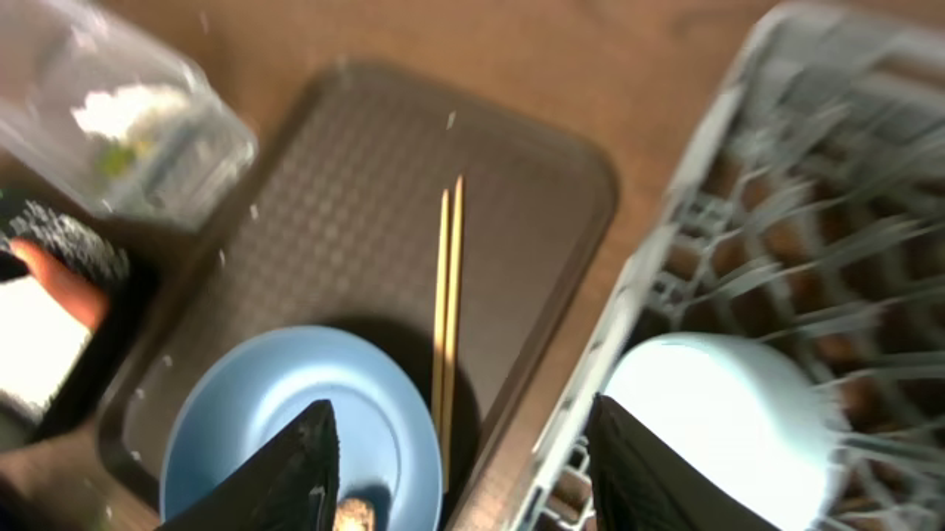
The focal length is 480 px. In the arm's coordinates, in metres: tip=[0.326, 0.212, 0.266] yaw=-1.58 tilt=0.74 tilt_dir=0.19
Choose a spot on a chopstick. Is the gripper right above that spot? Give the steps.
Chopstick: at (448, 270)
Going straight down, the gripper lands at: (534, 418)
Error right in the picture ≈ -0.065 m
Error up in the picture ≈ 0.113 m
Picture right, in the arm's axes = (cos(yaw), sin(yaw)) = (cos(-1.58), sin(-1.58)) = (-0.009, -1.000)
Picture up, in the arm's axes = (-sin(yaw), cos(yaw)) = (1.000, -0.009)
Move = error right · picture right + error up · picture up = -0.065 · (-0.009, -1.000) + 0.113 · (1.000, -0.009) = (0.114, 0.064) m
Goal = tip + move = (0.326, 0.212) + (0.114, 0.064) = (0.440, 0.276) m
Length of the move = √(0.114² + 0.064²) = 0.131 m
Lined up (within 0.02 m)? 0.131 ≥ 0.02, so no
